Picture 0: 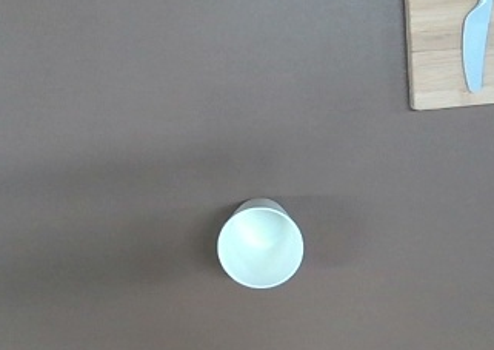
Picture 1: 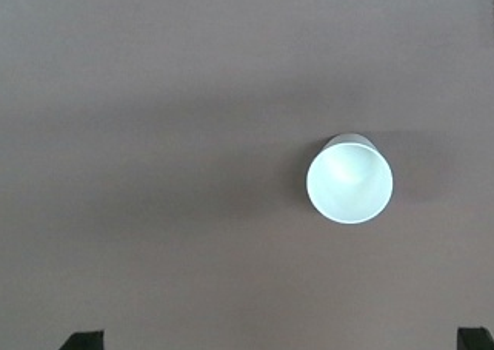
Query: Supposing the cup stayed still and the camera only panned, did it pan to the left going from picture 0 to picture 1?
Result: yes
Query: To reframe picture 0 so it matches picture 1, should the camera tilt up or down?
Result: down
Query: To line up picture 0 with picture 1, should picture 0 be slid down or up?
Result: up
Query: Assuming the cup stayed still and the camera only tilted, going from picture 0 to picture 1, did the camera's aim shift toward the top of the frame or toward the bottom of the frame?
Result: toward the bottom of the frame
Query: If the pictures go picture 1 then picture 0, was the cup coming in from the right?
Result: yes
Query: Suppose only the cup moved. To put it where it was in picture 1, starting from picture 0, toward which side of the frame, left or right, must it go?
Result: right
